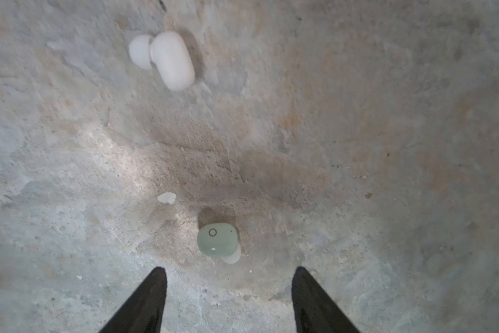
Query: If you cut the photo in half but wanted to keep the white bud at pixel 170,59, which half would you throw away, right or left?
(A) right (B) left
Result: (A)
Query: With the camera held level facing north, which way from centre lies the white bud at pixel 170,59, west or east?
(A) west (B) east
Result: (A)
